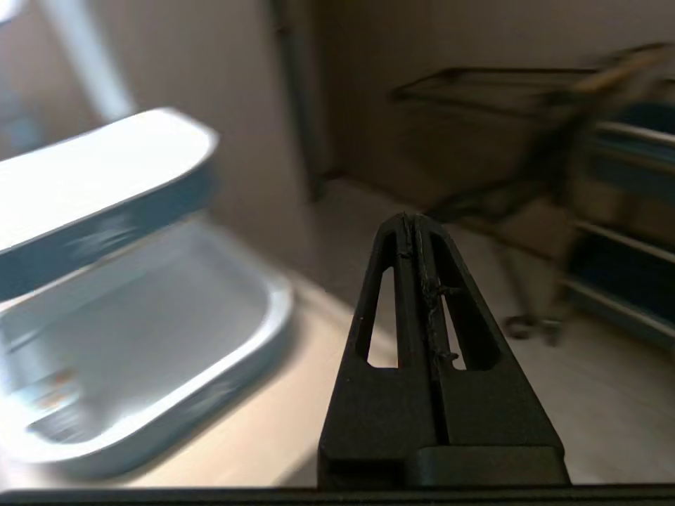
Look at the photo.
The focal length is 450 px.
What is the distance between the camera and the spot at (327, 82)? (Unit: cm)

235.9 centimetres.

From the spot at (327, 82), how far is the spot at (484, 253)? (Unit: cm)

118.0 centimetres.

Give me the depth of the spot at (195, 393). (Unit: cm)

53.1 centimetres.

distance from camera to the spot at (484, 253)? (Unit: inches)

81.2 inches.

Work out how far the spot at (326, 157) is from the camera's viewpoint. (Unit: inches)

106.4 inches.

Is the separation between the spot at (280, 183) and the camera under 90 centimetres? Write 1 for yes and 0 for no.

0

